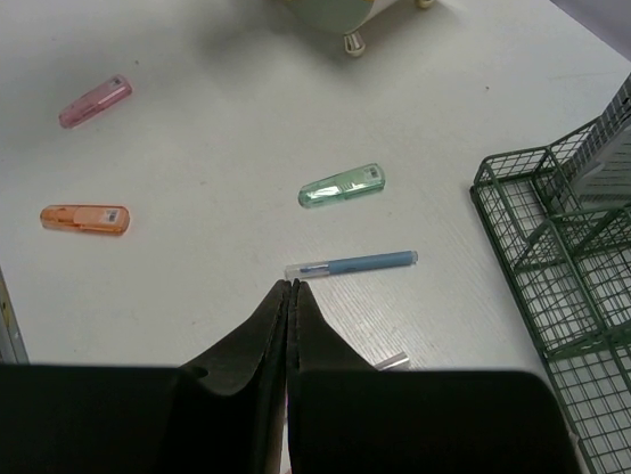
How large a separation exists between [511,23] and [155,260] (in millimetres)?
503

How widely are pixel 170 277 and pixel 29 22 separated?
0.428m

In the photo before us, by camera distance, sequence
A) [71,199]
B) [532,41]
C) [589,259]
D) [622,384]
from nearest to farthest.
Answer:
1. [622,384]
2. [589,259]
3. [71,199]
4. [532,41]

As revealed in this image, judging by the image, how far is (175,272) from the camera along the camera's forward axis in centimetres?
40.7

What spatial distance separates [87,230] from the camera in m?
0.424

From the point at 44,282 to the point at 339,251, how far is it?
27.3 cm

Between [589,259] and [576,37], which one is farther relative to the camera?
[576,37]

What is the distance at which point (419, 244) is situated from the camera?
41.6 cm

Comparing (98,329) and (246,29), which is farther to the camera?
(246,29)

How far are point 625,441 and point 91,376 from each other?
0.421 metres

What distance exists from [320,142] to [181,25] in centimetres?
25.7

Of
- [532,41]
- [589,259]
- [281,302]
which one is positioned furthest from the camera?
[532,41]

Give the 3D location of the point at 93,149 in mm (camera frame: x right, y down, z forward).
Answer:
(-237, -93, 473)

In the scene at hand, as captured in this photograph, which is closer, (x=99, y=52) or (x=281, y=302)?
(x=281, y=302)

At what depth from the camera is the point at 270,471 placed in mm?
71

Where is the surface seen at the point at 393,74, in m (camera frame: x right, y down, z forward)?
(0.090, -0.187, 0.515)

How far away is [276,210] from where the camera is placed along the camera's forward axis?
435 millimetres

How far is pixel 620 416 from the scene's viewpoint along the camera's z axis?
0.344 m

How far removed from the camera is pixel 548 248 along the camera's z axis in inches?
16.02

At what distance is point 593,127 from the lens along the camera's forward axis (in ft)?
1.167

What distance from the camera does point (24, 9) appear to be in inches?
22.94

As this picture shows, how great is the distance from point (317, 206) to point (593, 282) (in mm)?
259

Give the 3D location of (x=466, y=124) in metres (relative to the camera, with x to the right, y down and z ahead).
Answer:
(0.162, -0.120, 0.479)
